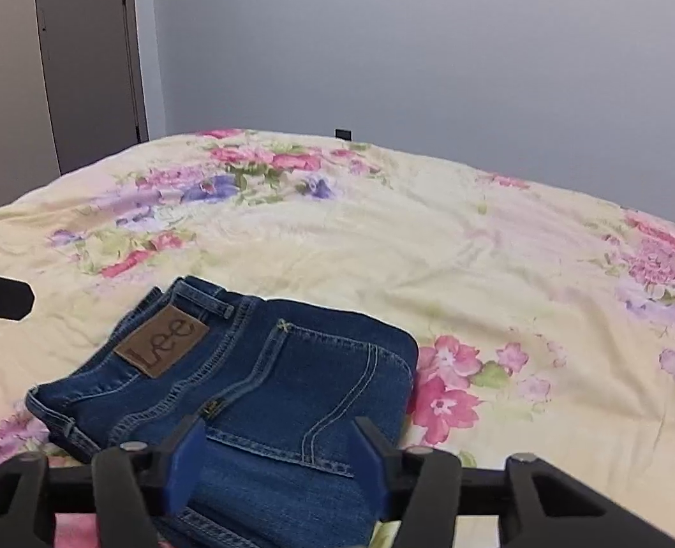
I need the actual distance from the spot at pixel [320, 540] to the spot at pixel [2, 243], not the on-screen one. A rough figure will do. Don't use digits.
Sixty-one centimetres.
How much distance separates the camera from the spot at pixel [360, 134]? A rough figure will do. Don't use digits.
Two hundred twenty-two centimetres.
Please compare the spot at pixel [199, 230] and the spot at pixel [479, 346] and say which is nearer to the camera.
The spot at pixel [479, 346].
how far away is the spot at pixel [2, 243] from the camera in this shot
A rough figure will do. Don't use digits.
Fifty-seven centimetres.
depth from camera for the spot at pixel [493, 455]
A rough figure will do. Don't use digits.
Thirty-four centimetres.
is the spot at pixel [180, 348] closer than 53 centimetres to the camera
True or false?
True.
Find the distance between the spot at pixel [320, 540] and the camera. A rough figure will do. Don't use digits.
Twenty-four centimetres.
